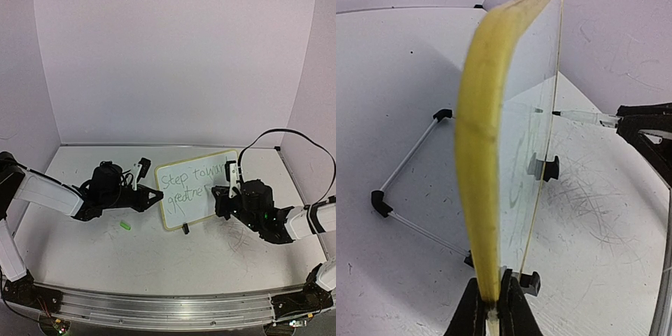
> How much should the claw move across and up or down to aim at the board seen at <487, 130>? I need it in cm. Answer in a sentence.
The move is 0.2cm to the left and 7.4cm up.
